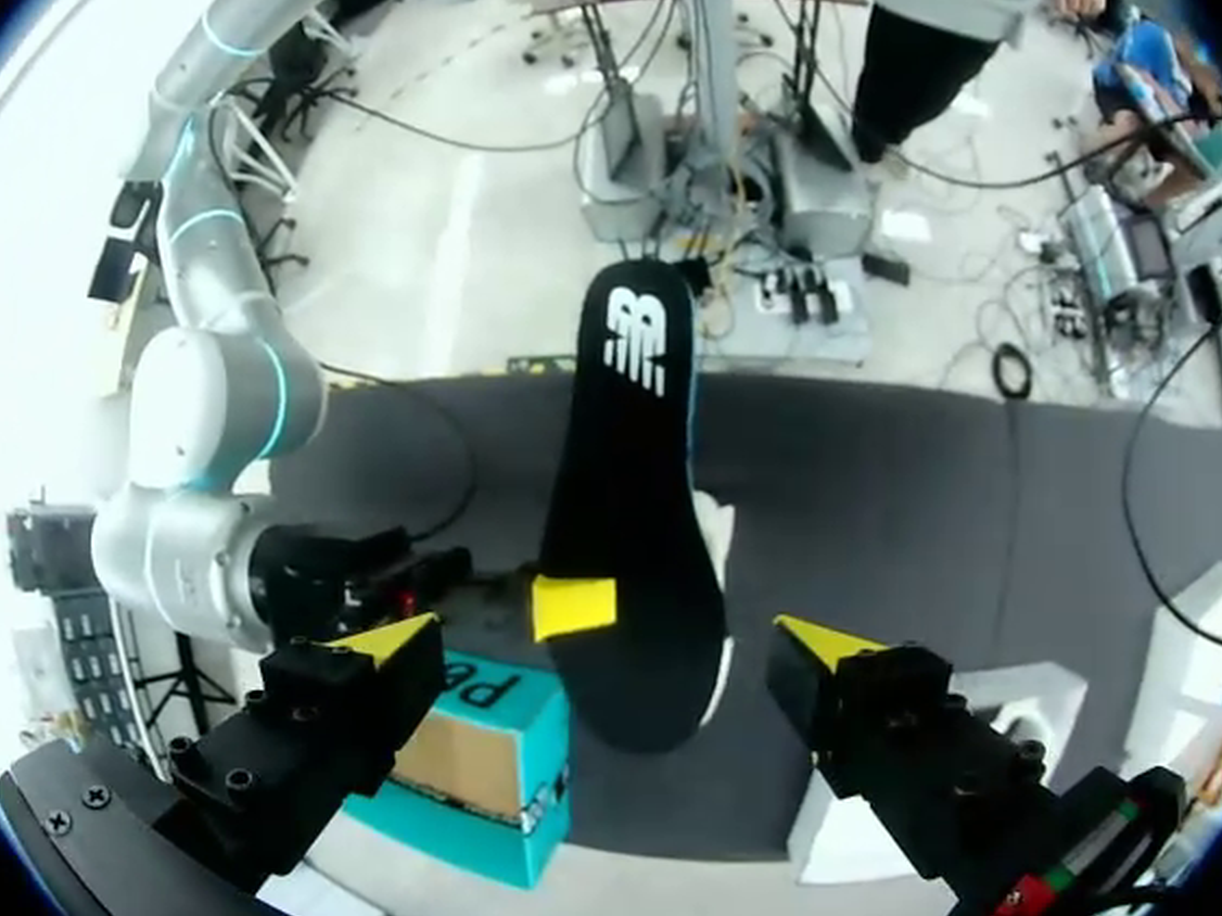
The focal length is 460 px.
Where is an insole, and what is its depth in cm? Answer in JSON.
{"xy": [639, 676], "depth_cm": 20.5}
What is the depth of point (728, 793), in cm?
48.1
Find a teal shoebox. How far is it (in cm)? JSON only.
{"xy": [474, 795], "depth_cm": 55.0}
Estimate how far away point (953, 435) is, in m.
0.46
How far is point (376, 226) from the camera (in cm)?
165.2
